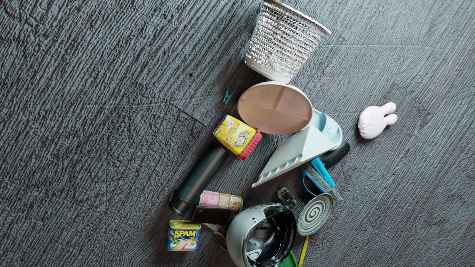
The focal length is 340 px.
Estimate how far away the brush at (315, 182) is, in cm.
120.3
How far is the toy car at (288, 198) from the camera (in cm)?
119.5
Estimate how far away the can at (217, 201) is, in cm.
111.4
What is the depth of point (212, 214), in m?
1.088
